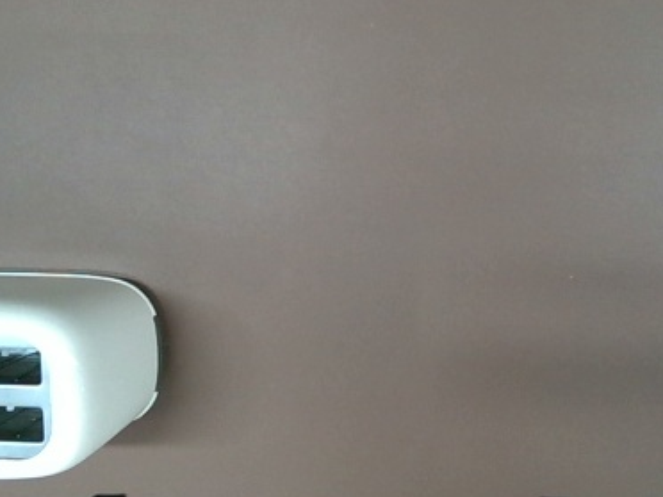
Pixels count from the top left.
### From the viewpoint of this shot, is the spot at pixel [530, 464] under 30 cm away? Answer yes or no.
no

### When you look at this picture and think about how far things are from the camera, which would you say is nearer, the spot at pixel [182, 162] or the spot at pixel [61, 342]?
spot at pixel [61, 342]

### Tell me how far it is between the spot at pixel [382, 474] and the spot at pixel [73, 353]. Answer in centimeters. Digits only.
30.3

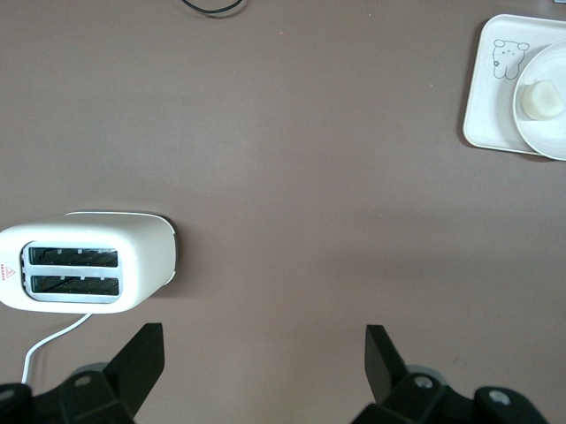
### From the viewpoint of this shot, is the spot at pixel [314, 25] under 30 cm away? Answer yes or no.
no

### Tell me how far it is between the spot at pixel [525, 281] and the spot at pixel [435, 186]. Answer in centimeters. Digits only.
24.7

